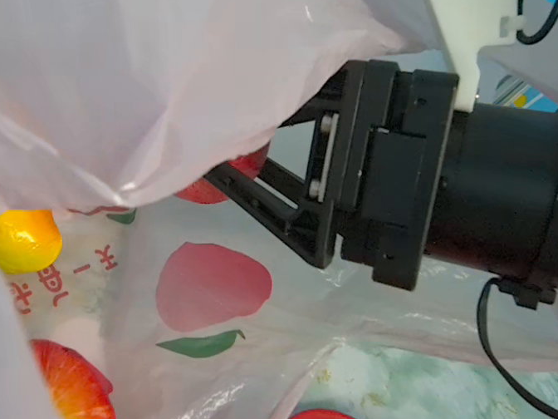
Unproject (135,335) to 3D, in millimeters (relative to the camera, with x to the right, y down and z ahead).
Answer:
(-72, 58, 272)

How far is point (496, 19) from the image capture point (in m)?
0.201

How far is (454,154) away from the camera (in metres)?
0.190

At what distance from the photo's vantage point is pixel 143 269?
28.9 centimetres

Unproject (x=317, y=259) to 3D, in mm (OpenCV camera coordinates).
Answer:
(11, 14, 183)

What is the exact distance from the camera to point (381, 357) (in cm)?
40.3

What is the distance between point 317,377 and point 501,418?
171 millimetres

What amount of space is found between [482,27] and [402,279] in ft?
0.272

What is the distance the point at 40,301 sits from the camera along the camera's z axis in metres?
0.255

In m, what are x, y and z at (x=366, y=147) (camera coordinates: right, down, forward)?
(0.024, -0.018, 0.176)

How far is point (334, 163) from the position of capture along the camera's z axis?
0.576ft

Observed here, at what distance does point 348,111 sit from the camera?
0.174m

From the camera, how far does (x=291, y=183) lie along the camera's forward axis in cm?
19.3

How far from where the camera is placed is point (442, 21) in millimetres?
191
